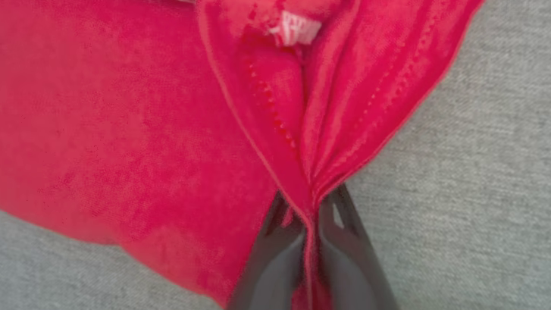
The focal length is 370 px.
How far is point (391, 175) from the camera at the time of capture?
108 mm

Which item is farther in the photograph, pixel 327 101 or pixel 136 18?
pixel 136 18

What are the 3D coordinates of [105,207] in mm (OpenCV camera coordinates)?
(-59, 18, 133)

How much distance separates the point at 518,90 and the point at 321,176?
60 mm

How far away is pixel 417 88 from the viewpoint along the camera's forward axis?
0.100 m

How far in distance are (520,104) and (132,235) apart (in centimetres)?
12.7

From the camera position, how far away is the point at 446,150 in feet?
0.340

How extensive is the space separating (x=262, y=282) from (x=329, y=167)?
3.9 cm

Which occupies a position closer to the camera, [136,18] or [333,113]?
[333,113]

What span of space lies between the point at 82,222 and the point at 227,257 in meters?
0.056

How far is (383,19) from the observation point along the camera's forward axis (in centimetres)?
10.3

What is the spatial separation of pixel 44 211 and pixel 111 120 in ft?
0.144

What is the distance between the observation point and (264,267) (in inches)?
2.87

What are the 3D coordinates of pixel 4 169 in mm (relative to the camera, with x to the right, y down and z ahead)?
(-102, 5, 144)

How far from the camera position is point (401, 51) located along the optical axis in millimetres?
102

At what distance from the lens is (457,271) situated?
0.104m

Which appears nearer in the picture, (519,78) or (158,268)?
(519,78)

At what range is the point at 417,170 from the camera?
0.347 feet

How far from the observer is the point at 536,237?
98mm

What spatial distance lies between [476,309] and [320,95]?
0.246 ft

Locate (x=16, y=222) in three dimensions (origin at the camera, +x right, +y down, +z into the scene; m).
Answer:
(-0.099, 0.026, 0.147)
